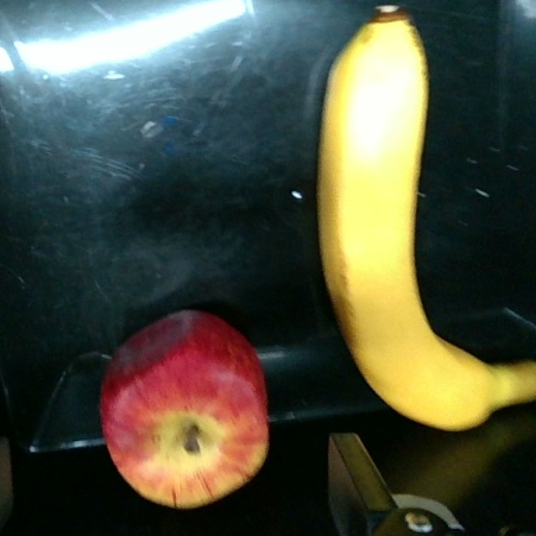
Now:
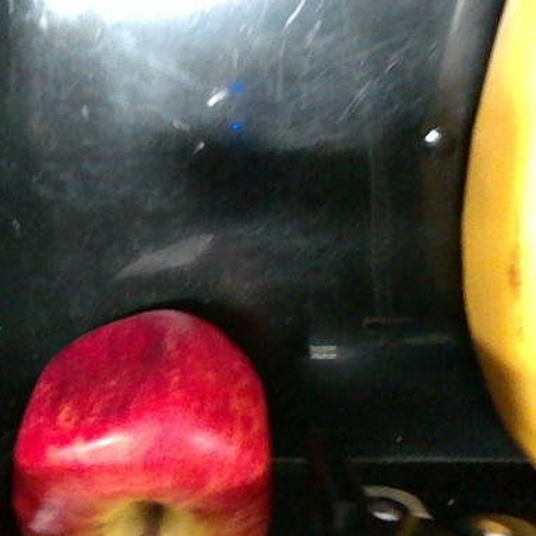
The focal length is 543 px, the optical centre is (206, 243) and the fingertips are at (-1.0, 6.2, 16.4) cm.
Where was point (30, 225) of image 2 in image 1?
[31, 279]
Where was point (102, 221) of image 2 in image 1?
[83, 270]
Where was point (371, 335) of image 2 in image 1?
[280, 339]
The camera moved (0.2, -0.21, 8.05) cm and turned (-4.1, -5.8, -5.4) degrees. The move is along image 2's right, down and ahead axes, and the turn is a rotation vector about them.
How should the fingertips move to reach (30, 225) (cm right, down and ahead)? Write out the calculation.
In image 1: (31, 279)
Lens distortion: small
With the camera's turn undone = (31, 279) rotated by (4.1, 5.8, 5.4) degrees = (89, 226)
Parallax in x = 89 - 30 = 59 px
Pixels from centre = 89 - 206 = -117 px
Depth = (focal length · move right - pixels from centre · move ahead) / parallax = (543 · 0.2 - (-117) · 8.05) / 59 = (108.6 - (-941.85)) / 59 = 1050.45 / 59 = 17.8 cm
Right of the camera = (x - centre x) · depth / focal length = (30 - 206) · 17.8 / 543 = -5.8 cm
Down from the camera = (y - centre y) · depth / focal length = (225 - 243) · 17.8 / 543 = -0.6 cm
From the fingertips = (right, down, depth) - fingertips = (-5.8, -0.6, 17.8) - (-1.0, 6.2, 16.4) = (-4.8, -6.8, 1.4) cm
Is that point where the fingertips would close? no
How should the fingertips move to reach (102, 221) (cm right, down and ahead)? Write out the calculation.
In image 1: (83, 270)
Lens distortion: small
With the camera's turn undone = (83, 270) rotated by (4.1, 5.8, 5.4) degrees = (140, 222)
Parallax in x = 140 - 102 = 38 px
Pixels from centre = 140 - 206 = -66 px
Depth = (focal length · move right - pixels from centre · move ahead) / parallax = (543 · 0.2 - (-66) · 8.05) / 38 = (108.6 - (-531.3)) / 38 = 639.9 / 38 = 16.8 cm
Right of the camera = (x - centre x) · depth / focal length = (102 - 206) · 16.8 / 543 = -3.2 cm
Down from the camera = (y - centre y) · depth / focal length = (221 - 243) · 16.8 / 543 = -0.7 cm
From the fingertips = (right, down, depth) - fingertips = (-3.2, -0.7, 16.8) - (-1.0, 6.2, 16.4) = (-2.2, -6.9, 0.4) cm
Is that point where the fingertips would close? no
